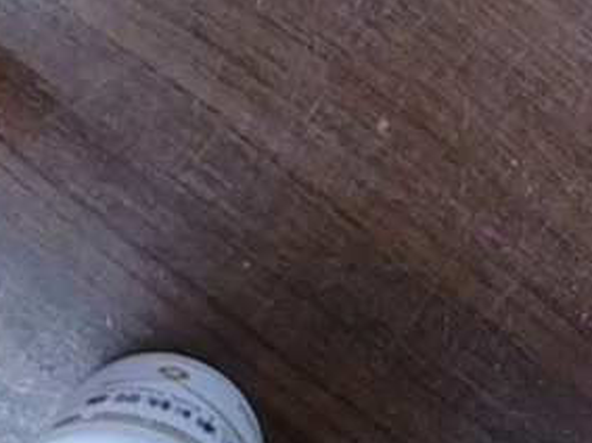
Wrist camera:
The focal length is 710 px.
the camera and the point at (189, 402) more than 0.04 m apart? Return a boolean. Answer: true
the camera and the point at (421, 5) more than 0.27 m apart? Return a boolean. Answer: false
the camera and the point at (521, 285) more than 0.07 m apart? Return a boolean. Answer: true
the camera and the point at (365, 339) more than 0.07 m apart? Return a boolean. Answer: true
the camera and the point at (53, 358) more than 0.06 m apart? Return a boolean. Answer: true
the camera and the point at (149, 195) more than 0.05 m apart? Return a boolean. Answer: true
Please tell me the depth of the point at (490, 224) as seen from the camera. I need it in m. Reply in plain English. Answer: The point at (490, 224) is at a depth of 0.110 m.
